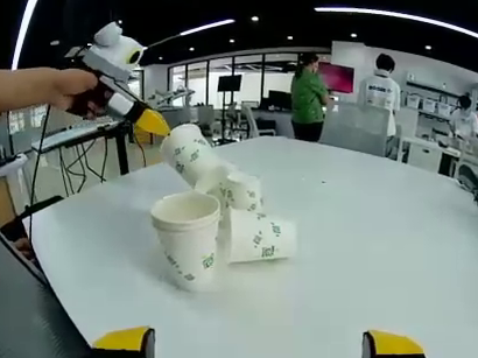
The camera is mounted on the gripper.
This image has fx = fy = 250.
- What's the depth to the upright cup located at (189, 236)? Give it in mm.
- Approximately 233 millimeters.
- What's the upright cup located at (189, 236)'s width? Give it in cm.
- roughly 6 centimeters
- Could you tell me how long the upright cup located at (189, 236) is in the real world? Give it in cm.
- Maybe 11 centimeters.
